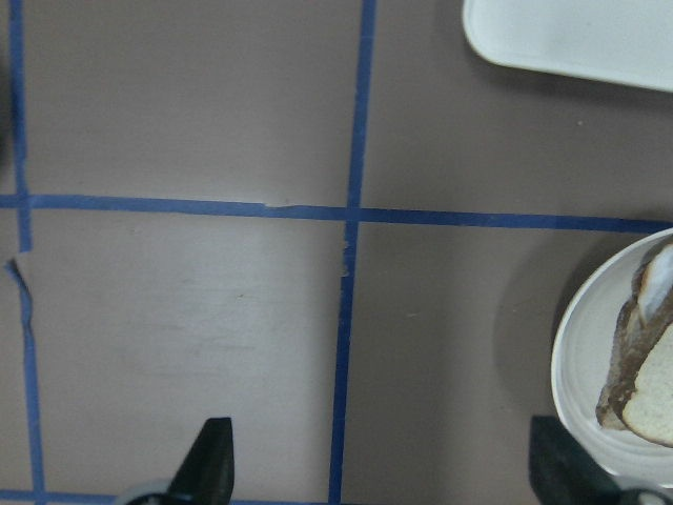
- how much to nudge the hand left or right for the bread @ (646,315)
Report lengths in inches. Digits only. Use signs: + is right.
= 8
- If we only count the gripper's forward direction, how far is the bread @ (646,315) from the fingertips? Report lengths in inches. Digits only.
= 7
